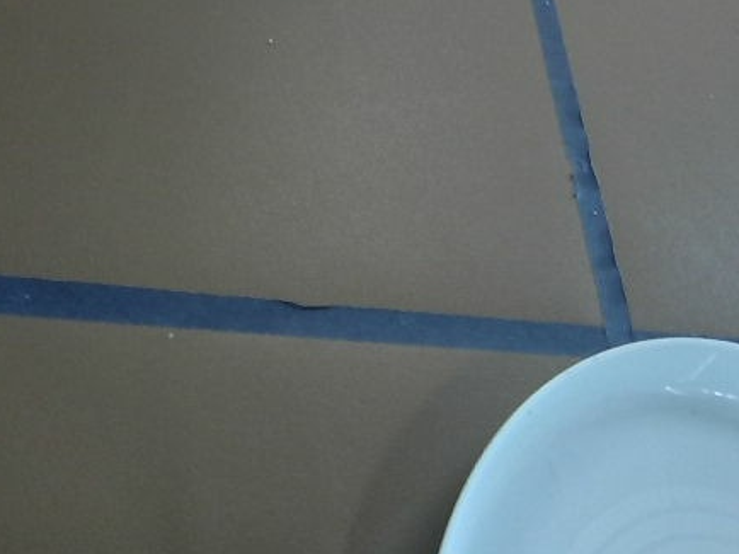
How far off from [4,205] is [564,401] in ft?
0.511

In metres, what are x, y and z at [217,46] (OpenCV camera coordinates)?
(-0.048, -0.073, 0.249)

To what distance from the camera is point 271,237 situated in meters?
0.226

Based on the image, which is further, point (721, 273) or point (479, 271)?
point (721, 273)

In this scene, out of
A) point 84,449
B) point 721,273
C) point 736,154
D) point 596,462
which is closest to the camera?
point 84,449

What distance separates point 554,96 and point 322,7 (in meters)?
0.088

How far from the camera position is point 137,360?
19.7 cm

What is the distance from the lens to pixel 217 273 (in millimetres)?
215

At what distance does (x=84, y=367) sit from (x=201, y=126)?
82mm

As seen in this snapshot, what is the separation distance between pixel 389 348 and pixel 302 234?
0.042 m

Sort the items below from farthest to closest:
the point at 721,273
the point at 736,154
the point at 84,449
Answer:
the point at 736,154 > the point at 721,273 > the point at 84,449

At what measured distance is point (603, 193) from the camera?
0.276m

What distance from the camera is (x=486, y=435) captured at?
0.222m

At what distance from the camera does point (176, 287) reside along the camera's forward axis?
210 millimetres

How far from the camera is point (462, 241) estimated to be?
248 millimetres

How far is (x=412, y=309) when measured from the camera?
231 millimetres

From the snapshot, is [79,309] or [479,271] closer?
[79,309]

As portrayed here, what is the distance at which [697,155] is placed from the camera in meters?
0.299

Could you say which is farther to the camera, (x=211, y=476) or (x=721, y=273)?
(x=721, y=273)

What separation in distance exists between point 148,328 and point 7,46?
0.096 meters

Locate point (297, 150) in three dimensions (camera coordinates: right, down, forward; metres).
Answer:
(-0.022, -0.039, 0.242)

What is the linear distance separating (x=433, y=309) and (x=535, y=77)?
0.106m

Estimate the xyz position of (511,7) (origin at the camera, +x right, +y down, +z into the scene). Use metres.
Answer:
(0.053, -0.100, 0.302)
